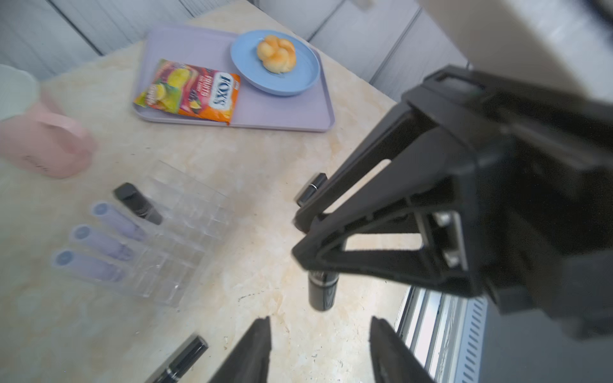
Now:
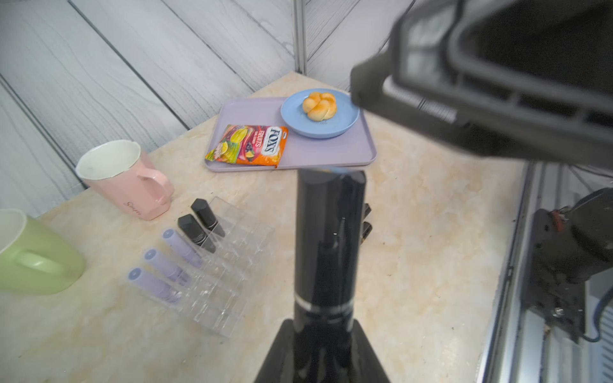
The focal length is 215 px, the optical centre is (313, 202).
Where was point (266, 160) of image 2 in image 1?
[216, 115]
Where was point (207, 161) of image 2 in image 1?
[137, 106]
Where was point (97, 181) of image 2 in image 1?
out of view
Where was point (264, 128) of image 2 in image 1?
[212, 73]
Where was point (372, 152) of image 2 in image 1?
[330, 118]
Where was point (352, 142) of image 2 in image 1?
[311, 104]
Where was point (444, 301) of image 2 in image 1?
hidden
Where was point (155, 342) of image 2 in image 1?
[96, 317]
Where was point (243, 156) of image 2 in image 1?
[187, 106]
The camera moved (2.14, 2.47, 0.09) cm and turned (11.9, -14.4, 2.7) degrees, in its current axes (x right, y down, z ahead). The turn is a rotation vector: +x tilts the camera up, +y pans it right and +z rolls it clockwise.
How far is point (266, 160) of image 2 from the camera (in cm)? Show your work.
In image 1: (216, 115)
Lens distortion: small
Corrected for the turn = (216, 115) rotated by (-11.9, 14.4, -2.7) degrees = (277, 171)
Parallax in x = 277 − 266 = 11 px
Pixels from centre = 277 − 313 = -36 px
Depth = (focal length × move right − pixels from centre × move ahead) ÷ parallax = (215 × 2.14 − (-36) × 0.09) ÷ 11 = (460.1 − (-3.24)) ÷ 11 = 463.34 ÷ 11 = 42.1 cm
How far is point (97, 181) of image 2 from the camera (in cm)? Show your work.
In image 1: out of view, so can't triangulate
Estimated depth ≈ 28.1 cm
